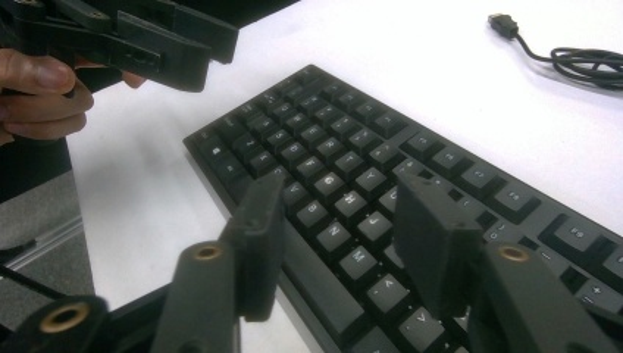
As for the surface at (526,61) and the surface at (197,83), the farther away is the surface at (526,61).
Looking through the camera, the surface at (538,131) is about 0.21 m away.
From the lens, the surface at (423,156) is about 0.18 m away.
